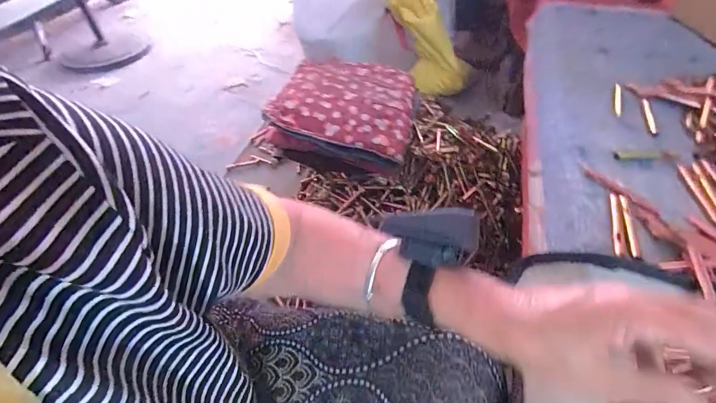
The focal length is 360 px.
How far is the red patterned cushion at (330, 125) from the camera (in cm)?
90.2
